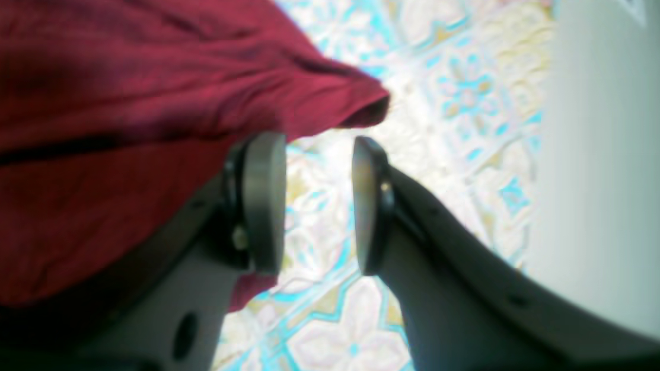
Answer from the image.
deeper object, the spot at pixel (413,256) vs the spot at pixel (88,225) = The spot at pixel (88,225).
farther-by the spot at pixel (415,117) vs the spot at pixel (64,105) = 3.6 inches.
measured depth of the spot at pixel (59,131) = 5.7 inches.
